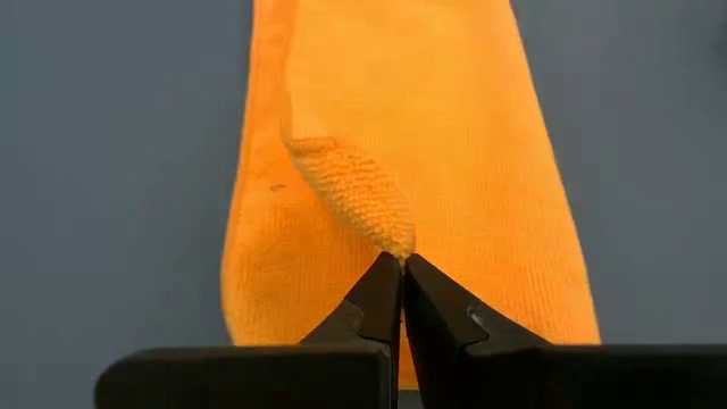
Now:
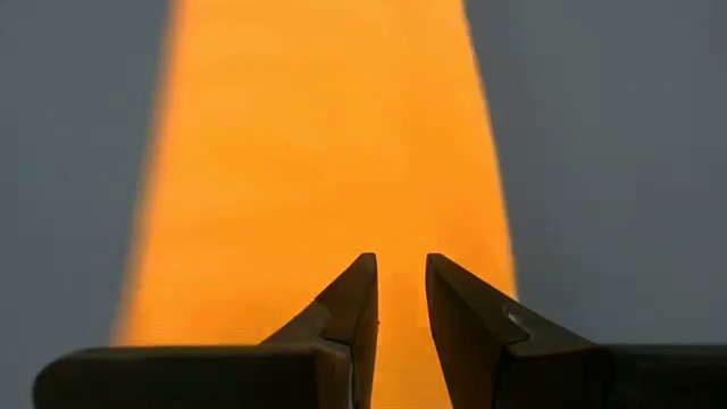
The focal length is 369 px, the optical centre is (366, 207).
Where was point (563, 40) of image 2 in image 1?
[586, 58]
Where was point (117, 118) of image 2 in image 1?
[192, 65]
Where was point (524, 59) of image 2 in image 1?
[555, 68]
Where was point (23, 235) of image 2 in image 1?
[82, 152]
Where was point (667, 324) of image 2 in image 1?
[696, 286]
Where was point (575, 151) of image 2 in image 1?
[602, 141]
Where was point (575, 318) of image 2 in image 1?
[616, 274]
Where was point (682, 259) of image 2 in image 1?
[700, 234]
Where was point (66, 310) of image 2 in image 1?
[117, 225]
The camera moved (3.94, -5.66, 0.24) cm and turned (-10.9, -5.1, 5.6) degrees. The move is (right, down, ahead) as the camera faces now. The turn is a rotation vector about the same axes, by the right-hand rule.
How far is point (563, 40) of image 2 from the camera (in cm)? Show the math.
Match in image 1: (586, 58)
Lens distortion: small
Without the rotation = (586, 58) rotated by (10.9, 5.1, -5.6) degrees = (640, -72)
Shift in y = -72 − 40 = -112 px
Pixels from centre = -72 − 207 = -279 px
Depth = (focal length × move down − pixels from centre × move ahead) / shift = (369 × (-5.66) − (-279) × 0.24) / (-112) = (-2088.54 − (-66.96)) / (-112) = -2021.58 / (-112) = 18.0 cm
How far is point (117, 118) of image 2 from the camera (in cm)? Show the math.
Match in image 1: (192, 65)
Lens distortion: small
Without the rotation = (192, 65) rotated by (10.9, 5.1, -5.6) degrees = (200, 3)
Shift in y = 3 − 118 = -115 px
Pixels from centre = 3 − 207 = -204 px
Depth = (focal length × move down − pixels from centre × move ahead) / shift = (369 × (-5.66) − (-204) × 0.24) / (-115) = (-2088.54 − (-48.96)) / (-115) = -2039.58 / (-115) = 17.7 cm
